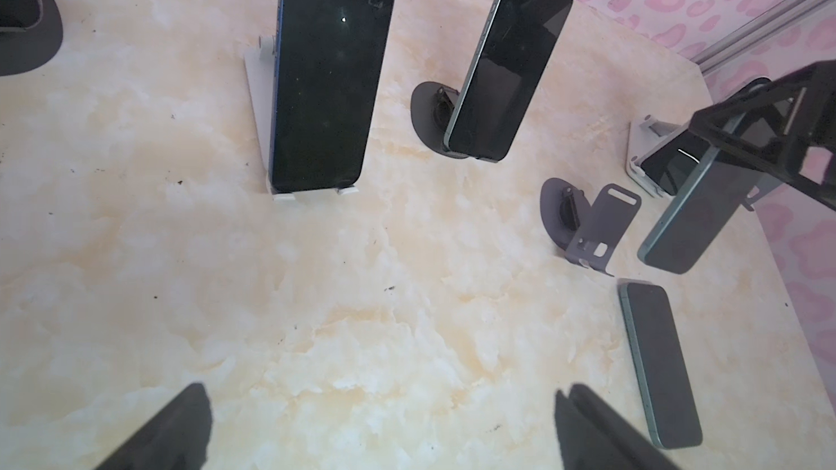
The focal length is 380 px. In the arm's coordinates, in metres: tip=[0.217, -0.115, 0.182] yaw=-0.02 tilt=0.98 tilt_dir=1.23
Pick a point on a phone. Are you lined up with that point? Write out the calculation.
Phone: pixel (693, 209)
Where the gripper would land if lowered vertically: (257, 394)
Error right in the image ≈ 0.303 m
Error up in the image ≈ 0.122 m
Image right, in the arm's axes = (cos(yaw), sin(yaw)) = (cos(-0.02), sin(-0.02)) = (1.000, -0.020)
Image up, in the arm's axes = (-sin(yaw), cos(yaw)) = (0.020, 1.000)
Move = error right × image right + error up × image up = 0.303 × (1.000, -0.020) + 0.122 × (0.020, 1.000) = (0.305, 0.116) m
New position = tip + move = (0.217, -0.115) + (0.305, 0.116) = (0.522, 0.001) m
Length of the move = √(0.305² + 0.116²) = 0.326 m
Lined up (within 0.02 m)? 0.326 ≥ 0.02, so no
